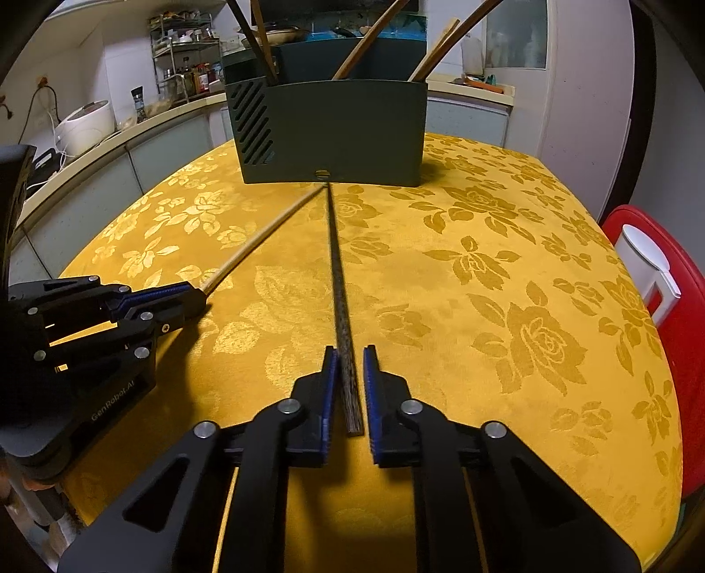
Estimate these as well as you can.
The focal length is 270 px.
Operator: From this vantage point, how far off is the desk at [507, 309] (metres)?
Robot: About 0.149 m
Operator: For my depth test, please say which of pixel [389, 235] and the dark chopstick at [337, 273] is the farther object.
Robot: Pixel [389, 235]
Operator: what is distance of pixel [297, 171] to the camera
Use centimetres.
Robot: About 27.5 cm
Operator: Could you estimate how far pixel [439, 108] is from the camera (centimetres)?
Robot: About 73.6 cm
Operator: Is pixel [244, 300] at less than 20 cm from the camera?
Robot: Yes
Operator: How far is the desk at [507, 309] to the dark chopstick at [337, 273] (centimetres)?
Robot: About 11.1 cm
